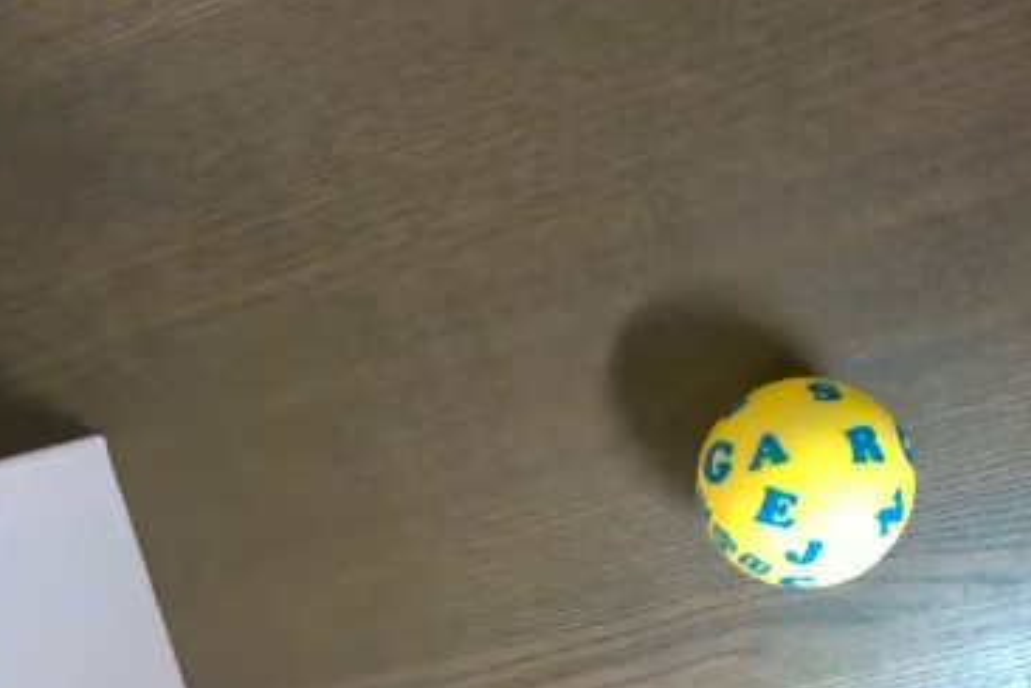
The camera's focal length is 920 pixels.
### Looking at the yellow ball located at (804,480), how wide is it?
about 6.4 cm

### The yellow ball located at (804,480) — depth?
about 26.2 cm

